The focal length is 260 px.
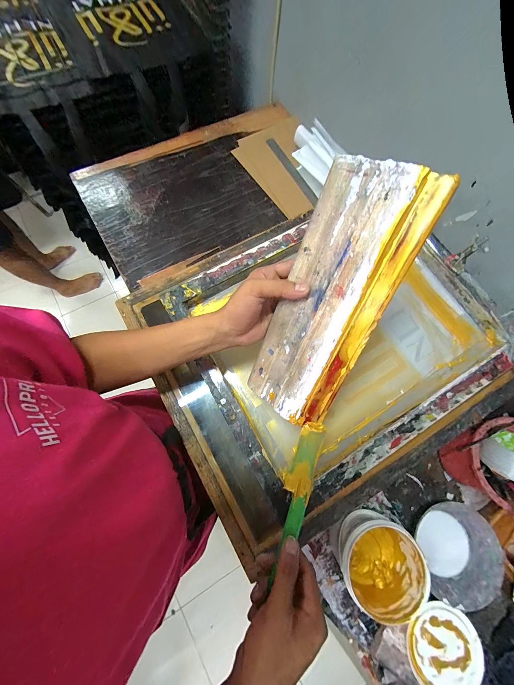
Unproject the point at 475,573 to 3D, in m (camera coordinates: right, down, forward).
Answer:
(0.396, 0.418, 0.470)

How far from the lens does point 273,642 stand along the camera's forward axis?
0.795ft

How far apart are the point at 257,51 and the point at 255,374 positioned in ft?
3.546

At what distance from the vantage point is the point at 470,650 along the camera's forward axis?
448 millimetres

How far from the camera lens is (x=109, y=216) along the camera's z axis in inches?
27.84

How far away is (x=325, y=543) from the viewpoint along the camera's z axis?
1.665ft

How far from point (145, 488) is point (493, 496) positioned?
0.543 metres

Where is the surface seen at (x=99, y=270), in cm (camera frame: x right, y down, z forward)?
(-95.4, -43.6, 157.6)

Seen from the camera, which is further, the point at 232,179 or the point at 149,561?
the point at 232,179

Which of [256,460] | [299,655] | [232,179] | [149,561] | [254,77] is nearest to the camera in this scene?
[149,561]

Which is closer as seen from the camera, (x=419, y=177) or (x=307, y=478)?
(x=419, y=177)

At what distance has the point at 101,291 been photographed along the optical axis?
1.522m

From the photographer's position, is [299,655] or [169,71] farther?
[169,71]

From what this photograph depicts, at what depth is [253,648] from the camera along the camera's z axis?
24.1 centimetres

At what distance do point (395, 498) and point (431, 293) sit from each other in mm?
422

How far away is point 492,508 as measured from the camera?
1.738 ft

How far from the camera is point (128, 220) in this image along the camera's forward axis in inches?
28.05

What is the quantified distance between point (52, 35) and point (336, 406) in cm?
130.5

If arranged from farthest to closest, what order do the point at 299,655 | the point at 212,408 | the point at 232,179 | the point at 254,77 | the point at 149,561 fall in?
the point at 254,77, the point at 232,179, the point at 212,408, the point at 299,655, the point at 149,561

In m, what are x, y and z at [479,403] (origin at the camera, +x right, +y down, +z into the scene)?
(0.383, 0.106, 0.446)

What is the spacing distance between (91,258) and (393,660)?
6.422 feet

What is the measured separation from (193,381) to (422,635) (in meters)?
0.596

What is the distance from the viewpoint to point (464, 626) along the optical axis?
459 mm
